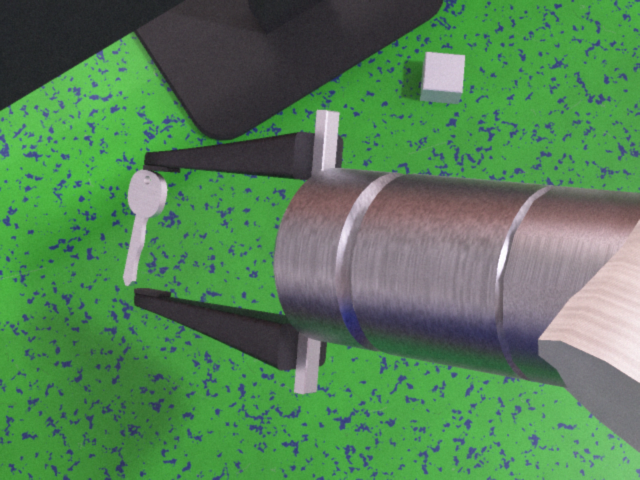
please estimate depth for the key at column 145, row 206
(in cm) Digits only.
61.0

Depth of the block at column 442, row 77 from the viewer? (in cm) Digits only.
98.7

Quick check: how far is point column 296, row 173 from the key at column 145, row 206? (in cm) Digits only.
10.0

